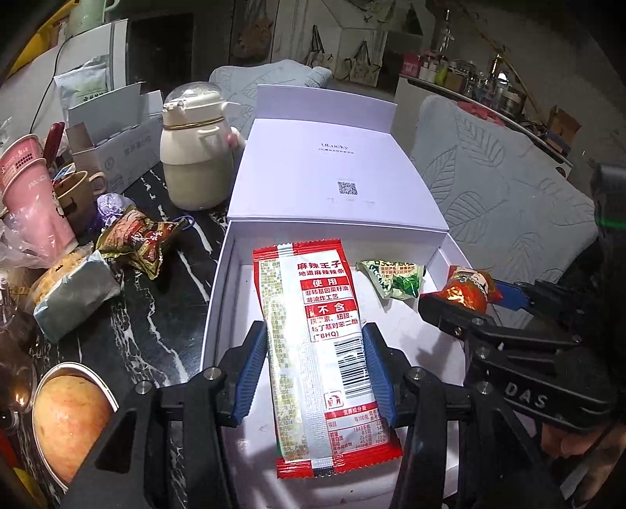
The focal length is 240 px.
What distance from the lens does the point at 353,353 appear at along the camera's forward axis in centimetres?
10.9

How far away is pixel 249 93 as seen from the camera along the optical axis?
1.471ft

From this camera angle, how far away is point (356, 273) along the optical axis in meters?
0.24

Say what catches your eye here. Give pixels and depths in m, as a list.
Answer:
- tabletop [171,313]: 0.188 m
- long snack packet [313,345]: 0.112 m
- small leaf-print packet [395,280]: 0.221 m
- open box [219,297]: 0.155 m
- jug [195,156]: 0.224 m

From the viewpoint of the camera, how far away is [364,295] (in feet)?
0.74

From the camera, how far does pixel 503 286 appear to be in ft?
0.44

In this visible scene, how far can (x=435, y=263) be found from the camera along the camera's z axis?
0.805ft

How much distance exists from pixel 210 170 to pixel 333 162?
144mm

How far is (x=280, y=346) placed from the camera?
11.1 cm

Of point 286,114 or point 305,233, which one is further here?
point 286,114

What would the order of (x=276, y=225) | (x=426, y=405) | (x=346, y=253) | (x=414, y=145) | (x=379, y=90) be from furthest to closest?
(x=379, y=90), (x=414, y=145), (x=346, y=253), (x=276, y=225), (x=426, y=405)

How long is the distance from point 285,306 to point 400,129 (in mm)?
1581

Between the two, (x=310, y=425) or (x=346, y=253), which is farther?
(x=346, y=253)

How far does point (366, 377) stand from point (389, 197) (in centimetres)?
19.0

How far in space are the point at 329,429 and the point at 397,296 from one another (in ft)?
0.52

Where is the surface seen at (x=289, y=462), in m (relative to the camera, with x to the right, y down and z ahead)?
(-0.010, 0.089, 0.081)

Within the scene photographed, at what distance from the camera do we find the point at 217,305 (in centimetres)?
14.8

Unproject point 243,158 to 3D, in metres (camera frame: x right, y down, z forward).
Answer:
(-0.076, -0.118, 0.240)
